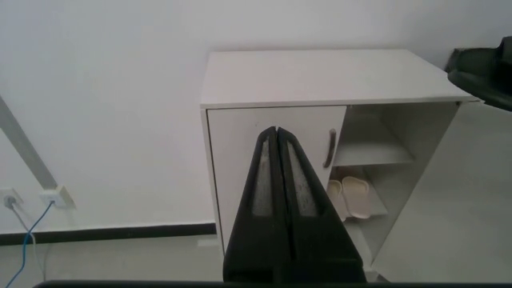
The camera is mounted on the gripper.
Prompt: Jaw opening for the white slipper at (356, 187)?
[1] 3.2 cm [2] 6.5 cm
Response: [2]

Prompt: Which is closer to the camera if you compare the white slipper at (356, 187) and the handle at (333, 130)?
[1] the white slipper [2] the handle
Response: [2]

